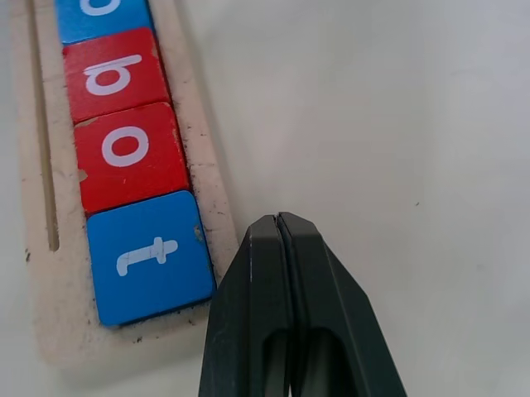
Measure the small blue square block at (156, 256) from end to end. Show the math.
Actual size ≈ 3.3 cm
Edges: (92, 272), (205, 244)
Size in pixels = sqrt((205 - 92)^2 + (272 - 244)^2) = 116 px
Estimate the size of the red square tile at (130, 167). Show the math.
Actual size ≈ 2.9 cm
Edges: (117, 113), (138, 200)
Size in pixels = sqrt((138 - 117)^2 + (200 - 113)^2) = 89 px
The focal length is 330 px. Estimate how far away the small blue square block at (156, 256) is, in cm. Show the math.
Distance = focal length * actual size / size in pixels = 330 * 3.3 / 116 = 9.4 cm
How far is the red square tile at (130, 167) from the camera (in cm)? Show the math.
Distance = focal length * actual size / size in pixels = 330 * 2.9 / 89 = 10.8 cm
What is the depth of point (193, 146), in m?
0.104
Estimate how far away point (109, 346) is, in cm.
9.0
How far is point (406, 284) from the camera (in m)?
0.107
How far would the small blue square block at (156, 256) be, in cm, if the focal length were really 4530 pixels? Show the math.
Distance = focal length * actual size / size in pixels = 4530 * 3.3 / 116 = 128.9 cm
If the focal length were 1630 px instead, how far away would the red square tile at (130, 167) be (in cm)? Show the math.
Distance = focal length * actual size / size in pixels = 1630 * 2.9 / 89 = 53.1 cm
